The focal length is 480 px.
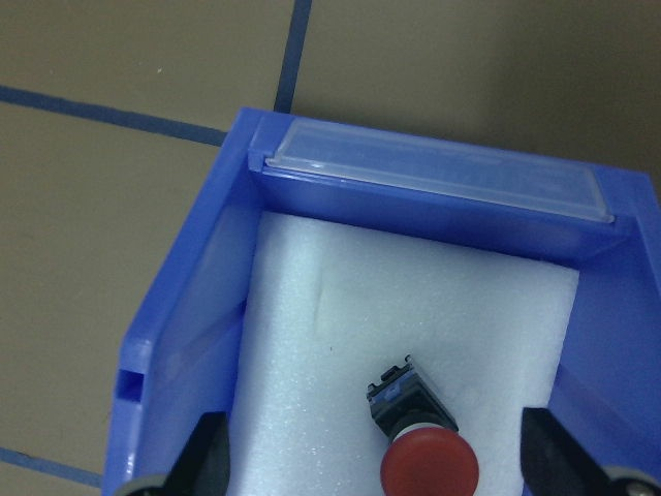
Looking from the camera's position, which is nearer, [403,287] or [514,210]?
[514,210]

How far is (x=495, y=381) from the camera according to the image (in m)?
0.259

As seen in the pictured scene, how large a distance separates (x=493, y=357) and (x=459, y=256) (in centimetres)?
5.7

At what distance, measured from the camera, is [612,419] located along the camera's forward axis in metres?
0.202

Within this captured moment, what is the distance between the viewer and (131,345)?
15.7 cm

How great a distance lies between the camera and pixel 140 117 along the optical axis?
28.7 cm

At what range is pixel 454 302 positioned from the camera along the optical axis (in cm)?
25.8

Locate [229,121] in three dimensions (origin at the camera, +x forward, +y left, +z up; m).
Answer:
(0.284, 0.061, 0.076)

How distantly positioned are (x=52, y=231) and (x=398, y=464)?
0.820ft

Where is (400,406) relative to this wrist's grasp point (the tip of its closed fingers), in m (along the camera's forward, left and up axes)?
(0.063, -0.019, -0.015)

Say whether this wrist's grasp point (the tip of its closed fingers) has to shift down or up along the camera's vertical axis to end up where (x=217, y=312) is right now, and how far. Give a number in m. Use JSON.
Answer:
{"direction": "up", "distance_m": 0.029}

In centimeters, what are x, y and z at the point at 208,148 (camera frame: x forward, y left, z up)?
(28.7, 7.5, 6.1)

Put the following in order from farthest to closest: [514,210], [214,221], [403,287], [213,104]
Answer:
[213,104] → [403,287] → [514,210] → [214,221]

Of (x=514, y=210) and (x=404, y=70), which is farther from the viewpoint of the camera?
(x=404, y=70)

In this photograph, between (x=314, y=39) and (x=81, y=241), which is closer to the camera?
(x=314, y=39)

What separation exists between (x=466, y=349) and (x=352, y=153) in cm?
12.3

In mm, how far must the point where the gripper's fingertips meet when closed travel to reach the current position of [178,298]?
80

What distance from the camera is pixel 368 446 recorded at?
26.9 cm

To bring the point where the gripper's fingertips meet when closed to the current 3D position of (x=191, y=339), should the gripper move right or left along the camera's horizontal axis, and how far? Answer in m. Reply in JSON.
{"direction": "left", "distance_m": 0.070}

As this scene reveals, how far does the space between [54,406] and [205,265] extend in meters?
0.204

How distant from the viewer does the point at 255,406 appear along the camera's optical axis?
0.891ft

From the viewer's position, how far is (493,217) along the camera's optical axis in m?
0.221

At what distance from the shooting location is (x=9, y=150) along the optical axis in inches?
11.64

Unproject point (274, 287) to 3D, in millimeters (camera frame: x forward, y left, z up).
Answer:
(265, 33, -21)

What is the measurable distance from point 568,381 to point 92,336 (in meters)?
0.280

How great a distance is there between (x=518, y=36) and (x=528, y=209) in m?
0.114

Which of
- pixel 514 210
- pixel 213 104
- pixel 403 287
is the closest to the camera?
pixel 514 210
